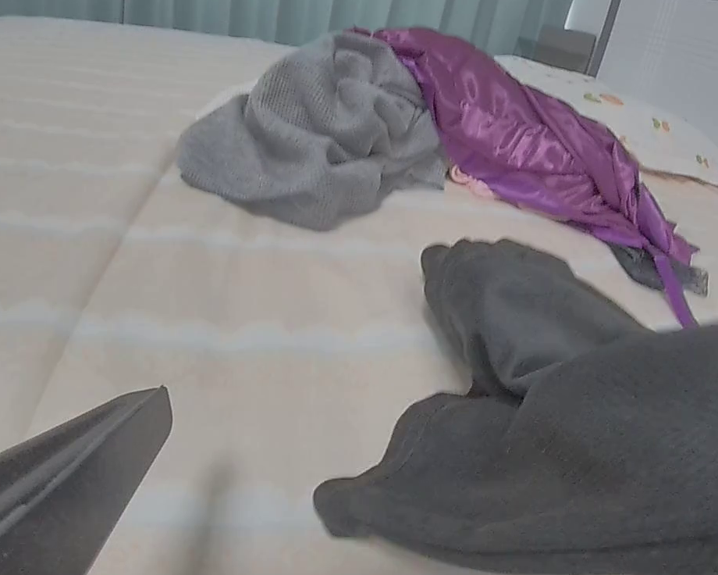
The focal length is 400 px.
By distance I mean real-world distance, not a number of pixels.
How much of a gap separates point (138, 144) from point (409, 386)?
298mm

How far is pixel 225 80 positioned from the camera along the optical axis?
542 millimetres

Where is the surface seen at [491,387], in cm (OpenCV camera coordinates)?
(4.9, 3.9, 15.1)

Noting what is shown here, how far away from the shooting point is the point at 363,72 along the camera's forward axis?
0.274 metres

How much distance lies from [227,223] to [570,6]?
168.4 cm

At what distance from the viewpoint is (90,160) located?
0.273m

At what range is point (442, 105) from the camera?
0.333 meters

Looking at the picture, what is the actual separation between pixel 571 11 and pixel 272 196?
162.7 centimetres

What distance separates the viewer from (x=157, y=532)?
114 millimetres

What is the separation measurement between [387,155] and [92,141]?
25.8 cm

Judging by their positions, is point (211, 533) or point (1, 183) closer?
point (211, 533)

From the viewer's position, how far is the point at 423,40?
1.109 ft

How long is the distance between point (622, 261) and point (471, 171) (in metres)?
0.164

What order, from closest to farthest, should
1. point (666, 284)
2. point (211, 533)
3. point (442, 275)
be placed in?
point (211, 533)
point (442, 275)
point (666, 284)

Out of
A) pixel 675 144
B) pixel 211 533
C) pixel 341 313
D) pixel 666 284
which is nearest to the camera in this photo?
pixel 211 533

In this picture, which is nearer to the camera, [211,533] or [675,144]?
[211,533]

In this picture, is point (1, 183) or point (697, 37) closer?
point (1, 183)

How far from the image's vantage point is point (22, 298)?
163mm

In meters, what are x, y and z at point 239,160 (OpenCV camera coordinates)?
(-0.084, -0.086, 0.266)

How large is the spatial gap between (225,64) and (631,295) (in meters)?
0.709

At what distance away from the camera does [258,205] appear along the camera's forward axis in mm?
264

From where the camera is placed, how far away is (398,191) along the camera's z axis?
0.344 metres

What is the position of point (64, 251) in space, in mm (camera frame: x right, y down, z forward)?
(-163, -13, 194)
